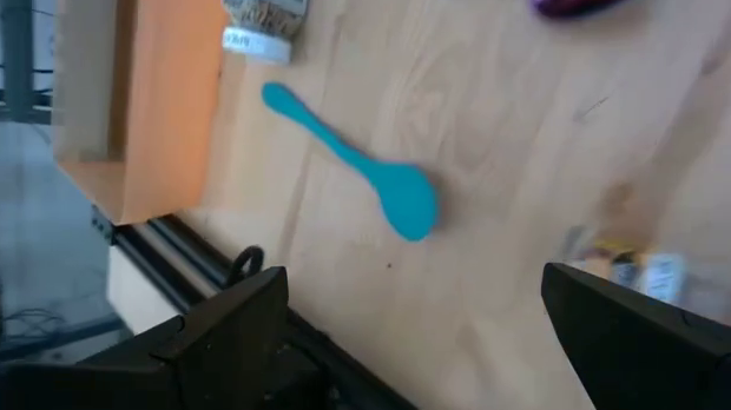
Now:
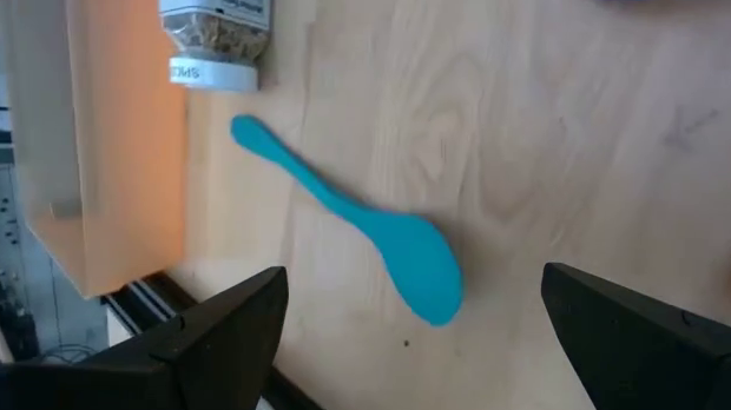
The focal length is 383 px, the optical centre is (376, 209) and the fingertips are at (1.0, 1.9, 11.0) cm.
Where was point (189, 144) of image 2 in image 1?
[220, 103]
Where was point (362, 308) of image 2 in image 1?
[357, 239]
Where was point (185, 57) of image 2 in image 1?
[237, 28]
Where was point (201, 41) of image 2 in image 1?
[251, 17]
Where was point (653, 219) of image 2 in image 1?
[564, 171]
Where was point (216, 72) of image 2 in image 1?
[261, 43]
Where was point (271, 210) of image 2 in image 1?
[289, 163]
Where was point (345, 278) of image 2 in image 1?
[346, 216]
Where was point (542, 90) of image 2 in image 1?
[501, 79]
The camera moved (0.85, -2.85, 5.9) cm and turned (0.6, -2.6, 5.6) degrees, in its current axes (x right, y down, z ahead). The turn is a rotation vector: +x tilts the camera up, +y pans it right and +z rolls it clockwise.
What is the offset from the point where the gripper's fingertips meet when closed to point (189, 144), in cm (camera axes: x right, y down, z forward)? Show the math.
Same point in image 1: (220, 103)
Lens distortion: small
Corrected for the turn = (220, 103) rotated by (-0.6, 2.6, -5.6) degrees = (231, 124)
Shift in x = 231 − 189 = 42 px
Pixels from centre = 231 − 376 = -145 px
Depth = (focal length × move right − pixels from centre × move ahead) / shift = (383 × 0.85 − (-145) × 5.9) / 42 = (325.55 − (-855.5)) / 42 = 1181.05 / 42 = 28.1 cm
Right of the camera ≈ -13.9 cm
Down from the camera ≈ -4.8 cm
From the fingertips = (right, down, depth) − fingertips = (-13.9, -4.8, 28.1) − (1.0, 1.9, 11.0) = (-14.9, -6.7, 17.1) cm
Is that point where the fingertips would close? no
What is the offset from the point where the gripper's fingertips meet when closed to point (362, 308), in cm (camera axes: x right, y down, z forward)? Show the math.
Same point in image 1: (357, 239)
Lens distortion: small
Corrected for the turn = (357, 239) rotated by (-0.6, 2.6, -5.6) degrees = (378, 244)
Shift in y = 244 − 308 = -64 px
Pixels from centre = 244 − 209 = 35 px
Depth = (focal length × move down − pixels from centre × move ahead) / shift = (383 × (-2.85) − 35 × 5.9) / (-64) = (-1091.55 − 206.5) / (-64) = -1298.05 / (-64) = 20.3 cm
Right of the camera = (x − centre x) × depth / focal length = (362 − 376) × 20.3 / 383 = -0.7 cm
Down from the camera = (y − centre y) × depth / focal length = (308 − 209) × 20.3 / 383 = 5.2 cm
From the fingertips = (right, down, depth) − fingertips = (-0.7, 5.2, 20.3) − (1.0, 1.9, 11.0) = (-1.7, 3.3, 9.3) cm
Is that point where the fingertips would close? no
